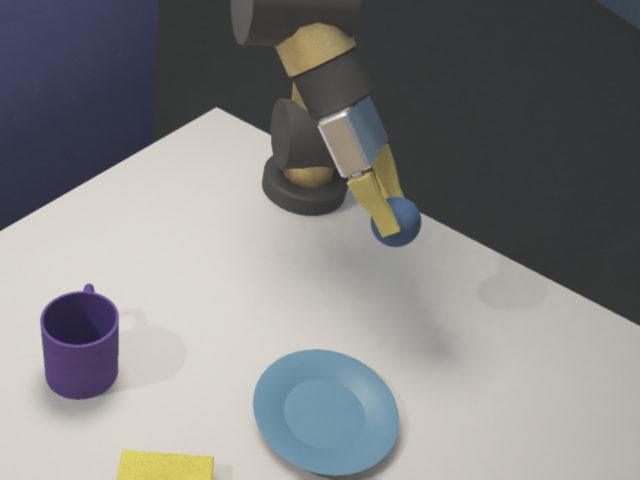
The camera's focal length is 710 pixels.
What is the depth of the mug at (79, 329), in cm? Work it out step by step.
Physical size ~ 11.4 cm
Endpoints: (79, 291), (79, 399)
Apparent size = 399 - 291 = 108 px
Distance = focal length * physical size / apparent size = 710 * 11.4 / 108 = 74.9 cm
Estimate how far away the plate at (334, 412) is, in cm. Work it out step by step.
Physical size ~ 16.3 cm
Endpoints: (254, 412), (398, 412)
Apparent size = 398 - 254 = 144 px
Distance = focal length * physical size / apparent size = 710 * 16.3 / 144 = 80.4 cm
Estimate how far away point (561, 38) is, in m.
3.686
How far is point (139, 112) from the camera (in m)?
1.307
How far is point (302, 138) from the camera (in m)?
0.983
